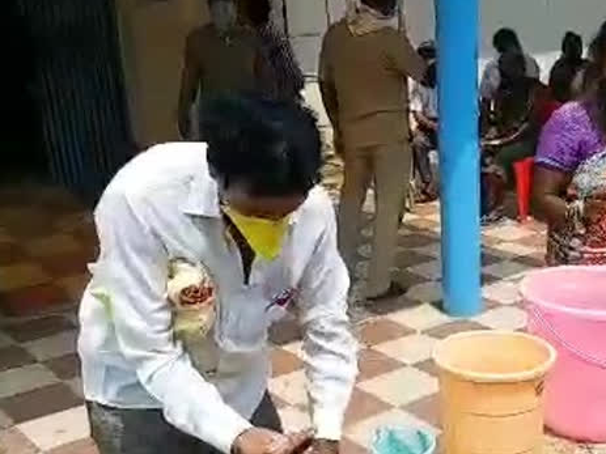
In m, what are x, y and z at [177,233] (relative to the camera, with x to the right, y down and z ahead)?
(-0.23, 0.01, 1.82)

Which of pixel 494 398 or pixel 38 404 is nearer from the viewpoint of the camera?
pixel 494 398

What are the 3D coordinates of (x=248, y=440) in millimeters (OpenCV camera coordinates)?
(-97, 378, 1763)

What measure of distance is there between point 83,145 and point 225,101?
6461 millimetres

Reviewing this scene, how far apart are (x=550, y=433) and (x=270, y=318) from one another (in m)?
0.88

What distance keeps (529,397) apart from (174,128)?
6052 millimetres

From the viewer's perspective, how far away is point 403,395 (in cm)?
398

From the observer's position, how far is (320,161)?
173 cm

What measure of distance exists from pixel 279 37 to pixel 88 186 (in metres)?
2.02

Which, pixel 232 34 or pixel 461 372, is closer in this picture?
pixel 461 372

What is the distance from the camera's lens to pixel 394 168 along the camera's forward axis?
498cm

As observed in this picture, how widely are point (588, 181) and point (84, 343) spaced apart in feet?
4.60

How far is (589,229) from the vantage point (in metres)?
2.70

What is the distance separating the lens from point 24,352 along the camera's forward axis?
4780 millimetres

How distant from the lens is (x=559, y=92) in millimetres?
6858

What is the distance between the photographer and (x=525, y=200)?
6.33 metres

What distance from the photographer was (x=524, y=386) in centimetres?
214

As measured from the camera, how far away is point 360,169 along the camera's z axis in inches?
197

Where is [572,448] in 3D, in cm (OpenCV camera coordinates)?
(66, 54, 240)

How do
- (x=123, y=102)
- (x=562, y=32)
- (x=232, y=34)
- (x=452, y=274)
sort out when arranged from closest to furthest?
1. (x=452, y=274)
2. (x=232, y=34)
3. (x=123, y=102)
4. (x=562, y=32)

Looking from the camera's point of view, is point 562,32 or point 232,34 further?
point 562,32

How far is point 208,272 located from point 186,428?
289mm

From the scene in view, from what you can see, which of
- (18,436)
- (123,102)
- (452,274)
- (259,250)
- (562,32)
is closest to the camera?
(259,250)
